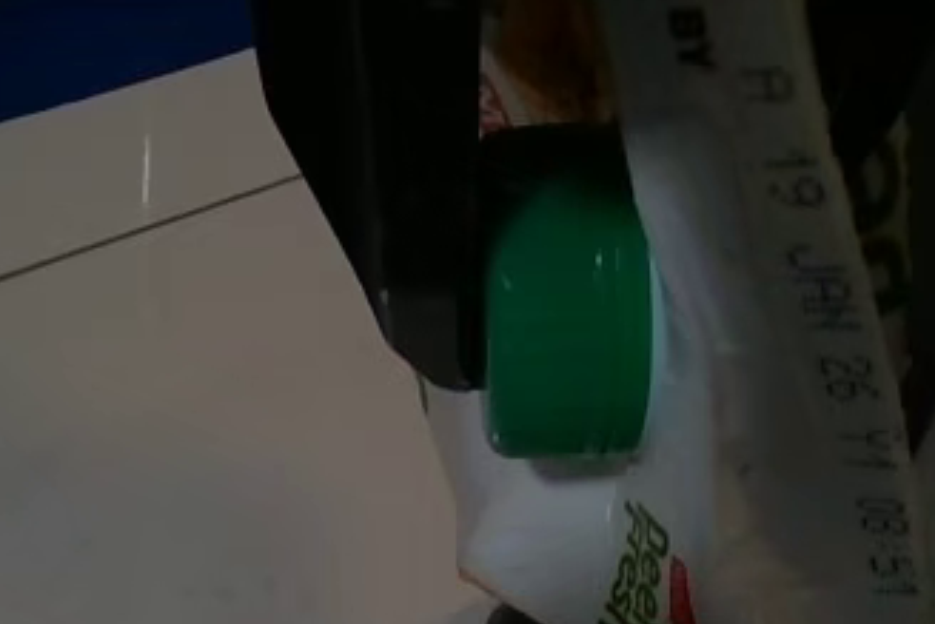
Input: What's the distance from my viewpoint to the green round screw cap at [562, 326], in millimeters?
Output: Approximately 81 mm.
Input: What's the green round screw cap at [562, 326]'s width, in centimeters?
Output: Close to 1.2 cm.
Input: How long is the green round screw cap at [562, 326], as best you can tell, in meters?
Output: Roughly 0.020 m.
